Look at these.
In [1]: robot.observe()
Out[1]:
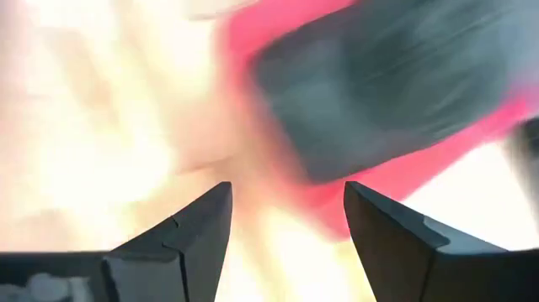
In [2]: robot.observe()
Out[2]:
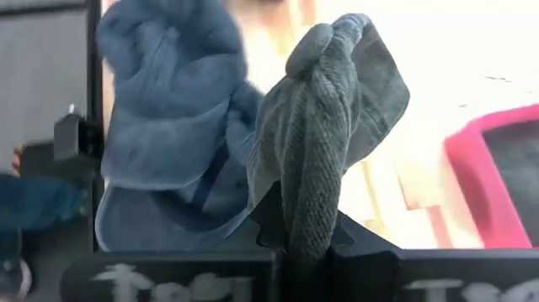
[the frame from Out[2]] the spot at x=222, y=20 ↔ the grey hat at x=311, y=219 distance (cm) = 35
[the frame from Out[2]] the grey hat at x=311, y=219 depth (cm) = 7
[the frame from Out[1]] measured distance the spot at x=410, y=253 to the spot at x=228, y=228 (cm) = 6
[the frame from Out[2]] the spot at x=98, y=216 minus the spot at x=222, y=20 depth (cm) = -6
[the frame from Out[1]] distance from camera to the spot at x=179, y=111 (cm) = 25
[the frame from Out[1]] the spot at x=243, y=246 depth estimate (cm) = 25
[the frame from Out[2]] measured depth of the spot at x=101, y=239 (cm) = 30
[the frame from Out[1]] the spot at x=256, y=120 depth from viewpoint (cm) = 26
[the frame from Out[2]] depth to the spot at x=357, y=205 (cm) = 34
